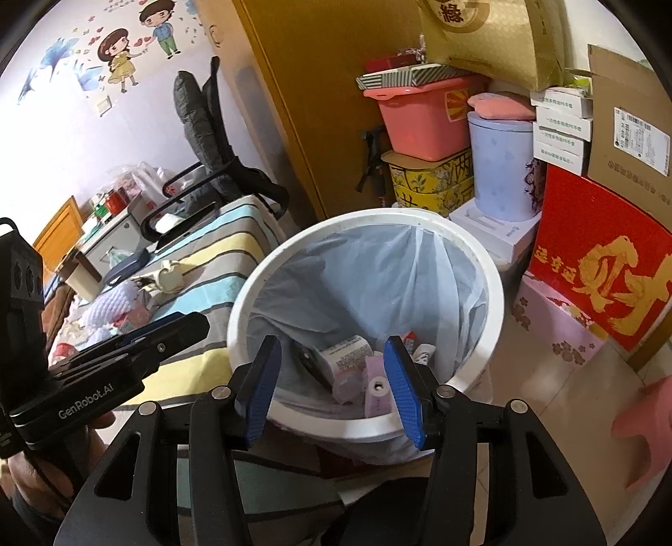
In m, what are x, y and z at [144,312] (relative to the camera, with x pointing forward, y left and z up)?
(0.285, 0.251, -0.046)

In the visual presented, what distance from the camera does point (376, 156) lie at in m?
0.686

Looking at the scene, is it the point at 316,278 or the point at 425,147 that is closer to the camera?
the point at 316,278

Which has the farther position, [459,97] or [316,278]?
[459,97]

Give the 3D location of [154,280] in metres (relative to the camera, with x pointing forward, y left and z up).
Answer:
(0.294, 0.238, -0.003)

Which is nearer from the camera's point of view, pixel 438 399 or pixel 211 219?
pixel 438 399

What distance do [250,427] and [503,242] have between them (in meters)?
0.606

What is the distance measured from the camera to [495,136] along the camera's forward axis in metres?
0.400

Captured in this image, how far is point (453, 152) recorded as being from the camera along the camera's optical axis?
0.556m

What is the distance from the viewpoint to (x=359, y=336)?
32.3cm

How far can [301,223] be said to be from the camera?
0.850 meters

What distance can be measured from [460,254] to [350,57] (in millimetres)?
628

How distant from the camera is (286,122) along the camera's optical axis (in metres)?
0.567

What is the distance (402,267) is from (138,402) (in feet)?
1.107

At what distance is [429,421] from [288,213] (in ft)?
2.591

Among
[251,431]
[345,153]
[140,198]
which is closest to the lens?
[251,431]

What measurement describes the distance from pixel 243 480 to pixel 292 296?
0.211 m

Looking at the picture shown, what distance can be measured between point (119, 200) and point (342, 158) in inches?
34.86

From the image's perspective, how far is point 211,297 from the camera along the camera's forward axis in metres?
0.270

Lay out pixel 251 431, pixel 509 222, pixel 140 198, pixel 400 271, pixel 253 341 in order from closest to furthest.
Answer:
pixel 251 431 < pixel 253 341 < pixel 400 271 < pixel 509 222 < pixel 140 198

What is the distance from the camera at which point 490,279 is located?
0.172 meters

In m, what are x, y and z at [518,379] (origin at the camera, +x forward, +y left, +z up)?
(0.517, -0.511, -0.271)

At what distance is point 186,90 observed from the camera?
41.1 centimetres
